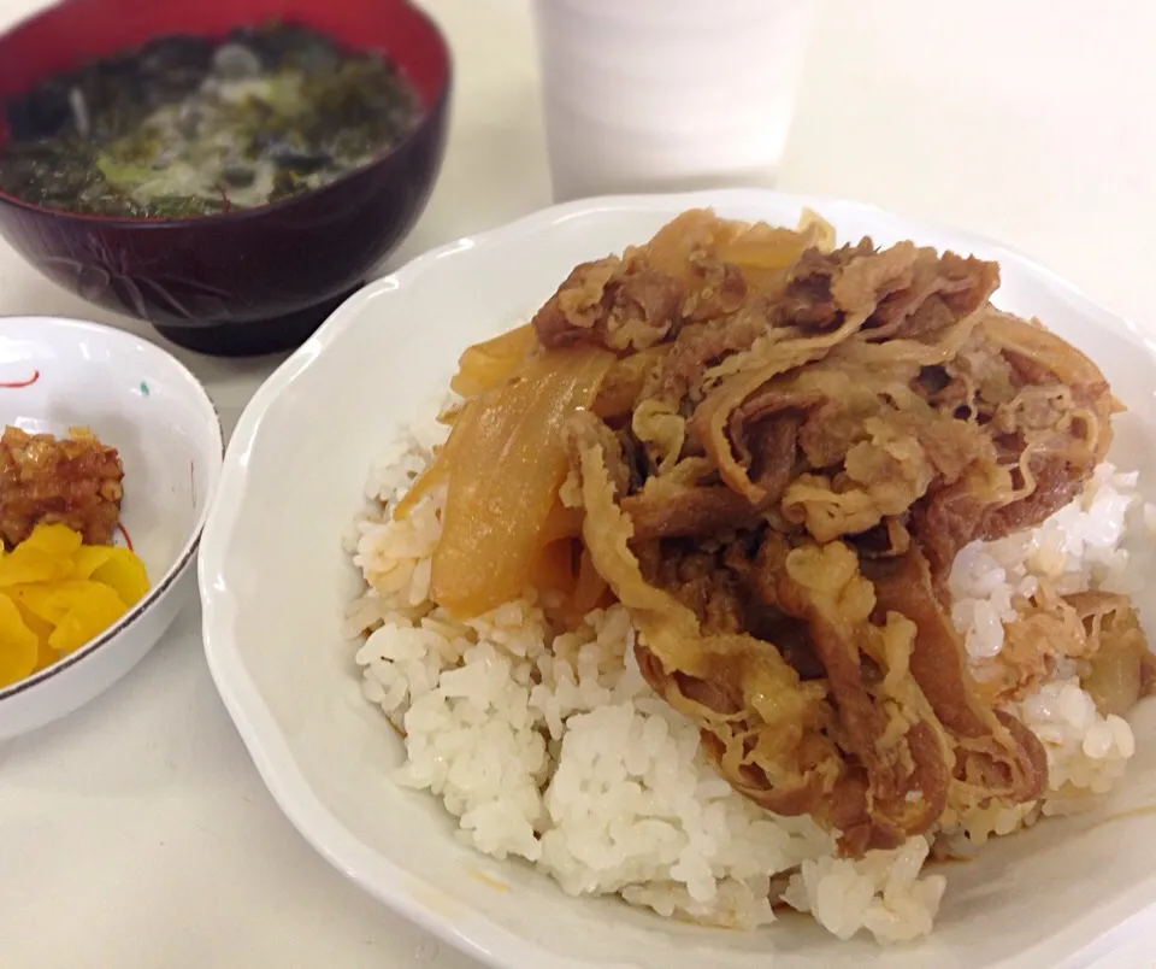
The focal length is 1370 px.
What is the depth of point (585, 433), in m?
0.278
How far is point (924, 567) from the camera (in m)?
0.267
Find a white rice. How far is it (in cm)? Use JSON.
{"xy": [641, 759], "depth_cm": 28.9}
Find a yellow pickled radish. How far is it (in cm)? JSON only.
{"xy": [87, 617], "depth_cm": 31.5}
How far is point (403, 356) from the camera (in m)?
0.350
